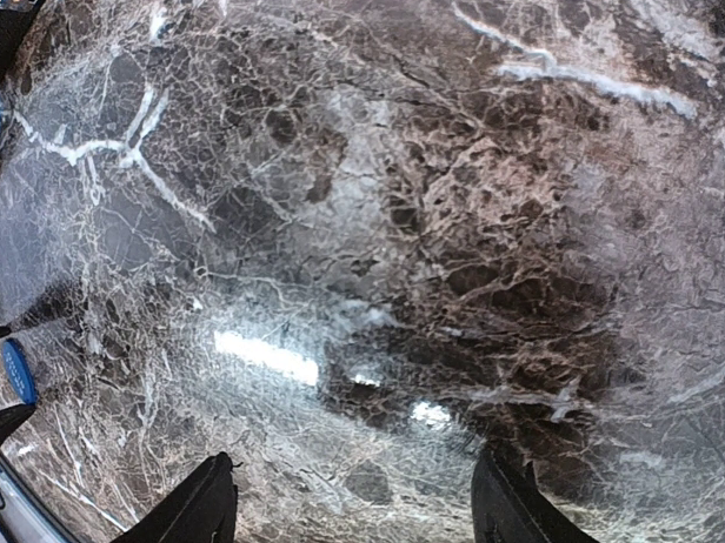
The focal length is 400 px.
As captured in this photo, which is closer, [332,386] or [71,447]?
[332,386]

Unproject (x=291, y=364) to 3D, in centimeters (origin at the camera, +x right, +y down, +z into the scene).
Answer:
(-2.1, 2.7, 11.4)

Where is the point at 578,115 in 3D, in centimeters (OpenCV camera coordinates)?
(4.7, -3.4, 7.5)

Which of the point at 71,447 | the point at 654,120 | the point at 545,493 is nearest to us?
the point at 654,120

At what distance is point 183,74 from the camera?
0.108 metres

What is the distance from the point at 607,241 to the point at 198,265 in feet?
0.373

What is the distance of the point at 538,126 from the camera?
0.259ft

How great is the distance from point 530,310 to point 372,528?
90 mm

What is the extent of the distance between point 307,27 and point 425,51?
3.3 cm

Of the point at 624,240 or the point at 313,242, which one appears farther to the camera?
the point at 313,242

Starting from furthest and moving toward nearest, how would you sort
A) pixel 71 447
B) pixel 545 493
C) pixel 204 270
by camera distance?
pixel 71 447
pixel 204 270
pixel 545 493

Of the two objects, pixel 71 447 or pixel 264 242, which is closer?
pixel 264 242

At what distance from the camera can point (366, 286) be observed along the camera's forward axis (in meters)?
0.101

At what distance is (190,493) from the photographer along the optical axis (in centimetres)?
7.0

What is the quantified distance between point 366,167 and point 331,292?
0.109 feet

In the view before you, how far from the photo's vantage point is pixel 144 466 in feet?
0.524

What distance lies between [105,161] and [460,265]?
0.434 feet

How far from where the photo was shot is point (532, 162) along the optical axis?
0.266 feet

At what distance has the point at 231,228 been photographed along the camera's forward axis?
4.42 inches

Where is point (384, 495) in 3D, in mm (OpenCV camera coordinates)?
(7, 70, 112)

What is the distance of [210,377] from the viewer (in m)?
0.128

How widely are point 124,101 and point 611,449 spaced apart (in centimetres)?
19.0

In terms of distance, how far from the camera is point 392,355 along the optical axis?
10.2cm
